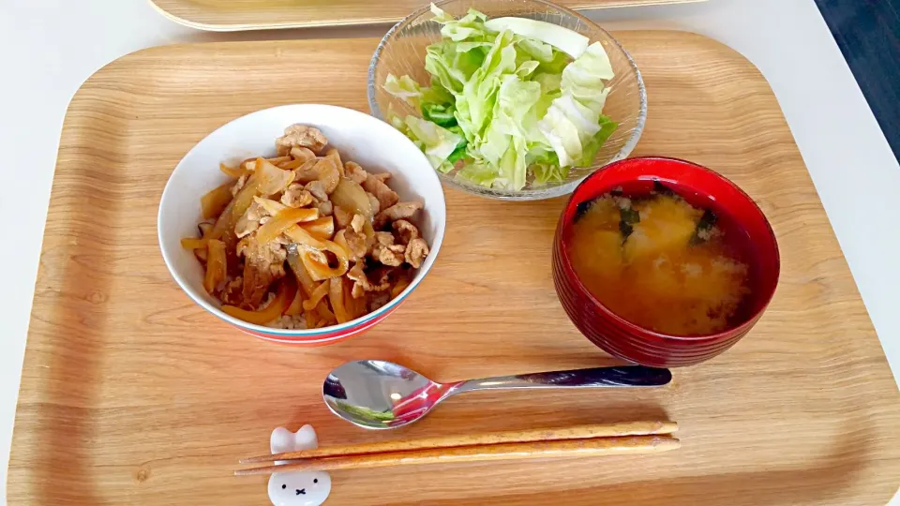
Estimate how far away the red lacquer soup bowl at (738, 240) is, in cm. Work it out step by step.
Opposite edges: (551, 261), (780, 261)
Physical span ≈ 12.1 cm
Span in pixels = 780 - 551 = 229 px
Focal length ≈ 810 px
Distance = focal length · physical span / span in pixels = 810 · 12.1 / 229 = 42.8 cm
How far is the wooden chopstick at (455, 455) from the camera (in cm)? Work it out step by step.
Opposite edges: (239, 469), (680, 441)
Physical span ≈ 22.5 cm
Span in pixels = √((680 - 239)² + (469 - 441)²) = 442 px
Distance = focal length · physical span / span in pixels = 810 · 22.5 / 442 = 41.2 cm
